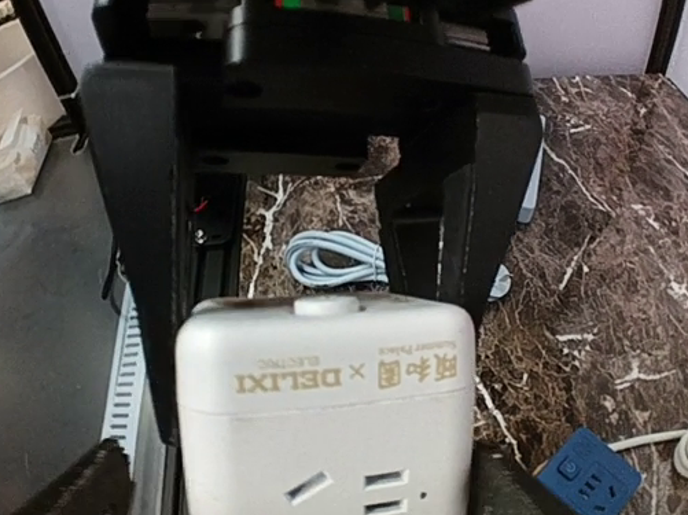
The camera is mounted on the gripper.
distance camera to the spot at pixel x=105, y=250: 52 centimeters
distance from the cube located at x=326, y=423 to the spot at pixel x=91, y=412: 41 centimeters
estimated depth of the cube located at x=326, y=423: 8 centimeters
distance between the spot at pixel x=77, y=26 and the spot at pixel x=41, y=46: 6 centimeters
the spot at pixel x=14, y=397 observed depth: 40 centimeters
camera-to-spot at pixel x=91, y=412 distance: 39 centimeters
